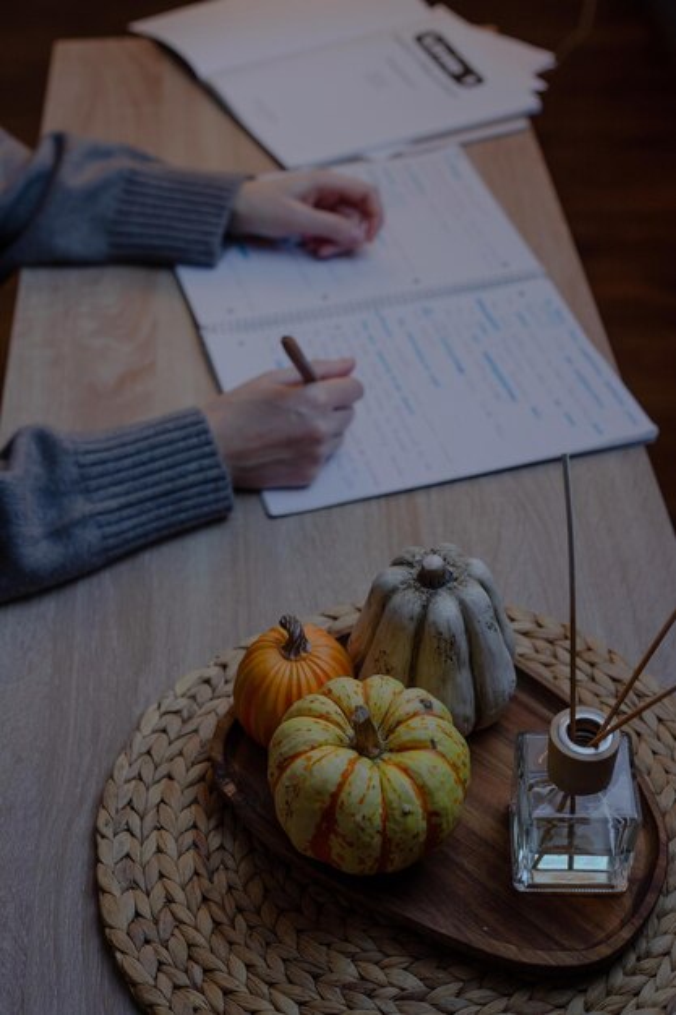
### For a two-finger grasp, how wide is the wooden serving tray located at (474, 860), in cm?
15.3 centimetres

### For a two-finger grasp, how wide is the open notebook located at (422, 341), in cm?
25.9 centimetres

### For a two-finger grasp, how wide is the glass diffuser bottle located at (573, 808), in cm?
6.9 centimetres

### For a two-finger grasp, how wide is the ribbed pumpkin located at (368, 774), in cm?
10.6 centimetres

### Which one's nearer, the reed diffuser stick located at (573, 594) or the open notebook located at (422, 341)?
the reed diffuser stick

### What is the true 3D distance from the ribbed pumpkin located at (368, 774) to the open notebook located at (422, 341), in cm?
53.3 centimetres

